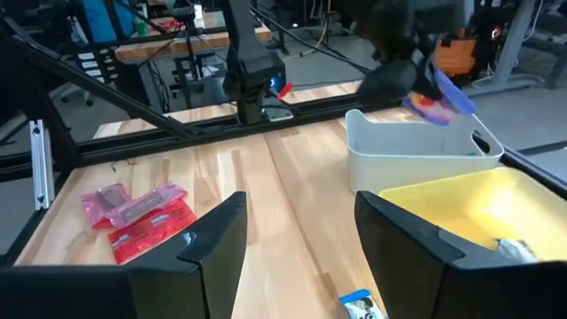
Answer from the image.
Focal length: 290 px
Question: To put the yellow bin at x=491, y=205 dead centre, is aiming the camera a bit more to the left the correct fix?
Answer: no

Question: Which half of the photo could be discarded by mistake without losing the part of the yellow bin at x=491, y=205, right or left?
Answer: left

